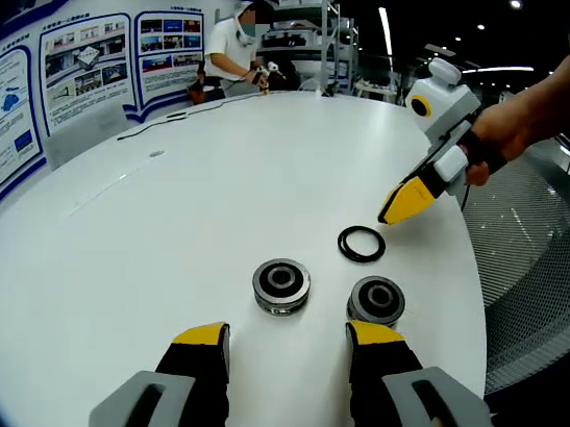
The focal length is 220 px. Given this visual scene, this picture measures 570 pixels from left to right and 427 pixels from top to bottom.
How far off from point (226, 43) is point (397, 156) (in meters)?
1.435

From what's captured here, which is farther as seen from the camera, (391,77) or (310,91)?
(391,77)

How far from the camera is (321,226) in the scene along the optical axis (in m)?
0.231

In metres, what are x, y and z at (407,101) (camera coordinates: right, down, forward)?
(0.143, -0.132, 0.204)

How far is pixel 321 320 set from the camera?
0.476ft

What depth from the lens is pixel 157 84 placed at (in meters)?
1.793

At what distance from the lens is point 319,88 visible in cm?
128.5

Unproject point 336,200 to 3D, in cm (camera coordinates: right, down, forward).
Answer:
(6.4, -1.7, 27.2)

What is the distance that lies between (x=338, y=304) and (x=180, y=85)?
2.775 metres

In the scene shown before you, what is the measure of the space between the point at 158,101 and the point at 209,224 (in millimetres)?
2464

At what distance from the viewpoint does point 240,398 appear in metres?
0.097

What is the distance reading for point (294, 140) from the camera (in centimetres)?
46.8

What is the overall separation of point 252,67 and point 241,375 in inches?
77.10

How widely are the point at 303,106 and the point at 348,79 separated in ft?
9.450

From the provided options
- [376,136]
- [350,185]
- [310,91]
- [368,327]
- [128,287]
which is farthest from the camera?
[310,91]

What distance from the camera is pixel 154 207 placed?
261 mm

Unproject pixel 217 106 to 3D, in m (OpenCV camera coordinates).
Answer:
(-0.332, -0.530, 0.964)

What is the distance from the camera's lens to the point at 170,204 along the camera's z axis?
266 mm

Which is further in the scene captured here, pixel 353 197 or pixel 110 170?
pixel 110 170

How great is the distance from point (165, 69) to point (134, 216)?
2.472 metres

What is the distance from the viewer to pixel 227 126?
1.943 ft

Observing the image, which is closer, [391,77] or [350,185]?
[350,185]

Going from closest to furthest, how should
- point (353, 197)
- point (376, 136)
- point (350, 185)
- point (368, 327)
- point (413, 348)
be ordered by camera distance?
1. point (368, 327)
2. point (413, 348)
3. point (353, 197)
4. point (350, 185)
5. point (376, 136)
